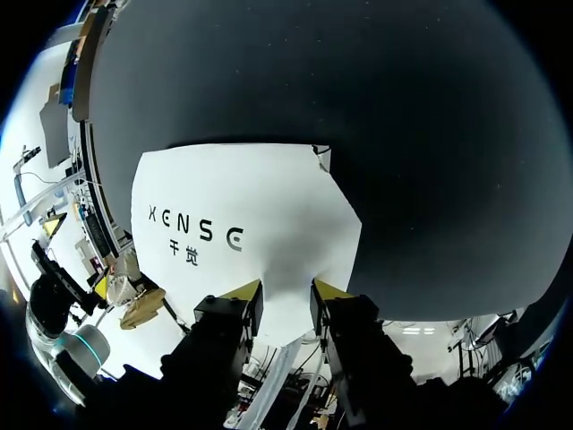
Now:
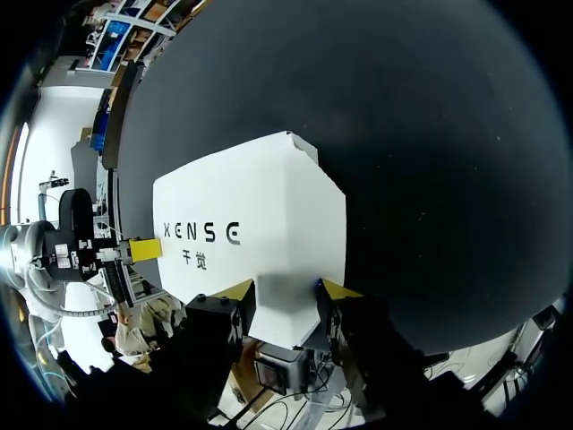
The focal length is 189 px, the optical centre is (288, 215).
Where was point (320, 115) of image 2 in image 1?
[334, 128]
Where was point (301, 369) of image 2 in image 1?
hidden
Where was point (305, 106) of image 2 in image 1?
[319, 112]
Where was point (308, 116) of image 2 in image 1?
[320, 126]
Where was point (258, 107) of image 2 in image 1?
[262, 96]
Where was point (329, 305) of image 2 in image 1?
on the gripper
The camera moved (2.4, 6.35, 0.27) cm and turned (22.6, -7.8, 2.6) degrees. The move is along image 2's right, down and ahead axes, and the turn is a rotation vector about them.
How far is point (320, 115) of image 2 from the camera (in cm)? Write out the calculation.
Match in image 1: (334, 128)
Lens distortion: too large to triangulate
Depth by eye ~ 12.8 cm
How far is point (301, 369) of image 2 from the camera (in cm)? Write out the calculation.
Match in image 1: hidden, so can't triangulate
Depth by eye ~ 75.7 cm
